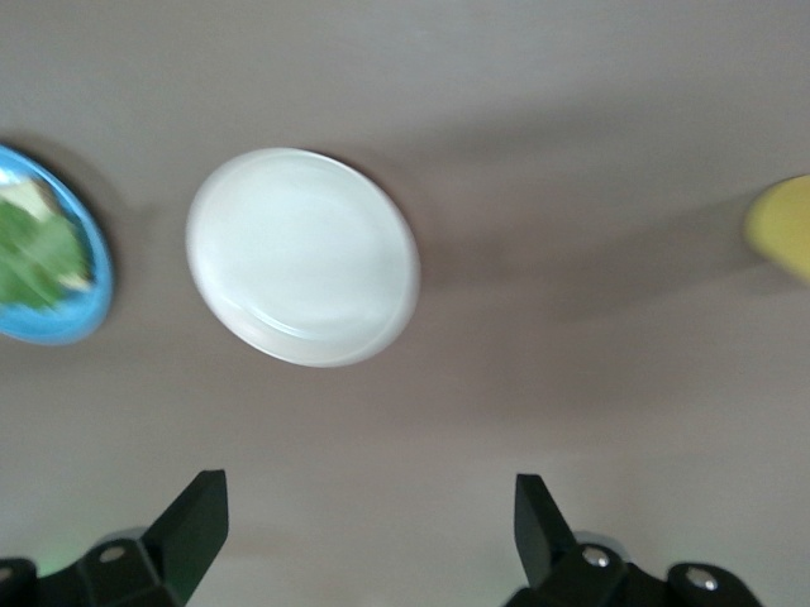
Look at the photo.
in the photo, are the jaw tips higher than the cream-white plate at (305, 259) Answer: no
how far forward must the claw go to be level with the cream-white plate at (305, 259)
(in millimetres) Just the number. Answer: 290
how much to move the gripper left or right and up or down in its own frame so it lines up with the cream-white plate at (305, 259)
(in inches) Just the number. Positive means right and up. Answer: [-3.1, 2.7]
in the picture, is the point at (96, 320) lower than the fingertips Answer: no
